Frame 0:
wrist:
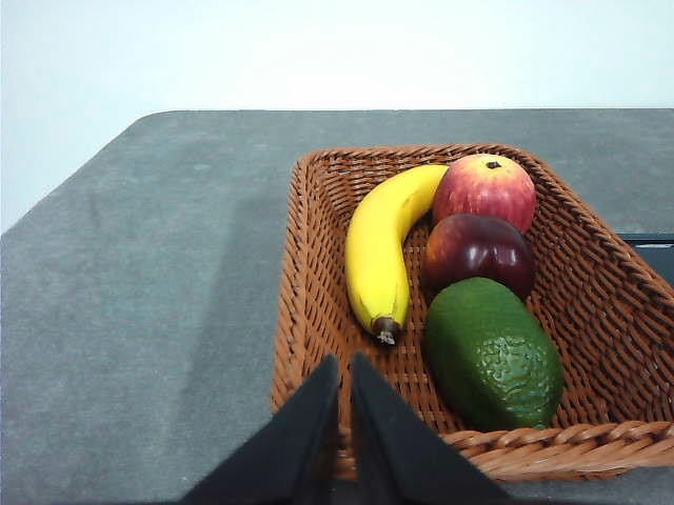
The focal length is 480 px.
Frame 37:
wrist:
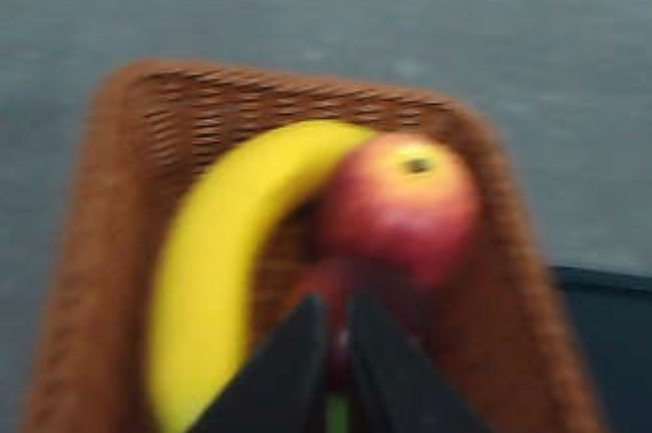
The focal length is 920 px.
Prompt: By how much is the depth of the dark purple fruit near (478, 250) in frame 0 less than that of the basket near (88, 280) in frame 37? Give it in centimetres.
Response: 5.6 cm

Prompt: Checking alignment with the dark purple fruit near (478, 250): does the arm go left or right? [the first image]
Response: right

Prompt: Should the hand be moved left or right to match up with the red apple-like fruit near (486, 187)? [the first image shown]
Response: right

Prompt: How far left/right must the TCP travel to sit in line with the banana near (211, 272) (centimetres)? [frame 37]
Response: left 4.9 cm

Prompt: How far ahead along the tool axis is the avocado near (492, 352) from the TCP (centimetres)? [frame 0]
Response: roughly 7.9 cm

